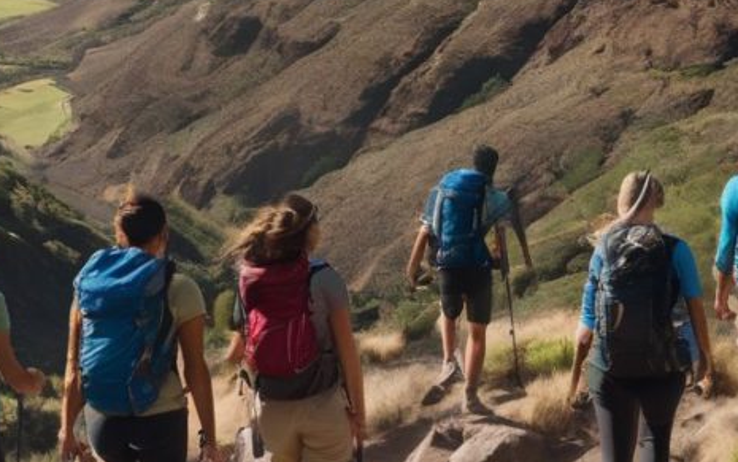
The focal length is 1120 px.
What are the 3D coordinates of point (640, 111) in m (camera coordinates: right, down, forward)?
(11.43, -5.04, 46.90)

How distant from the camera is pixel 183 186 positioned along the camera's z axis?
69.8 meters

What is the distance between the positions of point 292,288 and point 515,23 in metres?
59.0

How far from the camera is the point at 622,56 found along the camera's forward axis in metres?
52.5

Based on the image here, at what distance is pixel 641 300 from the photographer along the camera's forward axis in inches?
208

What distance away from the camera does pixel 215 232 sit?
2464 inches

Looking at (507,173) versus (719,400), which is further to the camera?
(507,173)

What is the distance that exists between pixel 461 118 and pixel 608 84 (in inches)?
336

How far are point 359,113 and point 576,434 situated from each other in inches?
2235

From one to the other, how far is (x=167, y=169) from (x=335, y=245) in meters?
25.3

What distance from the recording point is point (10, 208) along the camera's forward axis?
152ft

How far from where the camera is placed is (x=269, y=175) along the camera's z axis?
6641 centimetres

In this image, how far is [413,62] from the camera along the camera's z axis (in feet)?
215

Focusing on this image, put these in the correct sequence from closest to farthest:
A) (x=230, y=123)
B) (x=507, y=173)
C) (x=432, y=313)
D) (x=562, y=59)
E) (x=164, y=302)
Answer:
(x=164, y=302) → (x=432, y=313) → (x=507, y=173) → (x=562, y=59) → (x=230, y=123)

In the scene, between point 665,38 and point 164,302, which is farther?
point 665,38

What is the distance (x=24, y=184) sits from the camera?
51.5 meters

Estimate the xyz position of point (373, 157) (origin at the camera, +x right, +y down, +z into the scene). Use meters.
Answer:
(0.25, -3.85, 58.19)

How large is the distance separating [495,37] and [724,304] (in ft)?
187

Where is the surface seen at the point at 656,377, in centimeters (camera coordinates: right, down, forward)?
(138, 70, 543)

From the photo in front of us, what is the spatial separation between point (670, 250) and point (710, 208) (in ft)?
80.6

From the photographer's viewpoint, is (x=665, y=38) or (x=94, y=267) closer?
(x=94, y=267)

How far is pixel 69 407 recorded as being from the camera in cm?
548

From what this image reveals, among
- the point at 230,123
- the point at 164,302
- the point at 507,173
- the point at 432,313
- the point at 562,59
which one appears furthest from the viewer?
the point at 230,123
